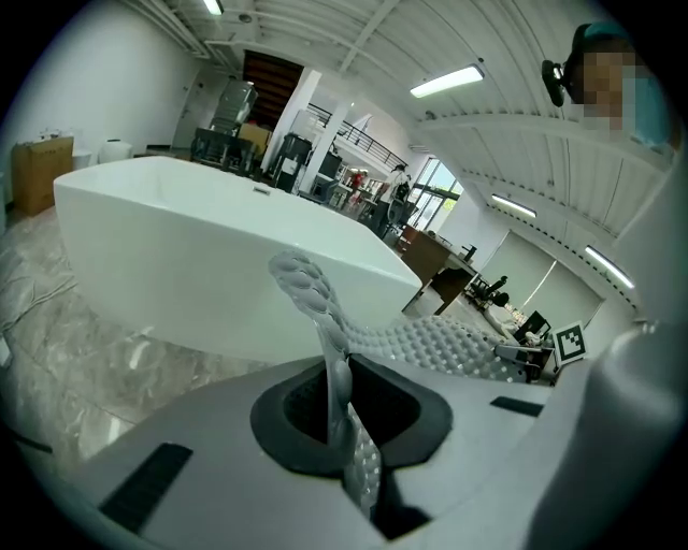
I'd like the distance from the camera to the point at (447,187). I need it in centimetres. Tell me briefly.
=> Roughly 499 centimetres from the viewpoint.
Ranking the point at (486,205) and the point at (329,147) by distance from the camera, which comes out farther? Answer in a sentence.
=> My answer is the point at (486,205).
Please report the distance between the lens and the point at (257,233). I need it in centimetres. Tell me briefly.
=> Around 31 centimetres.
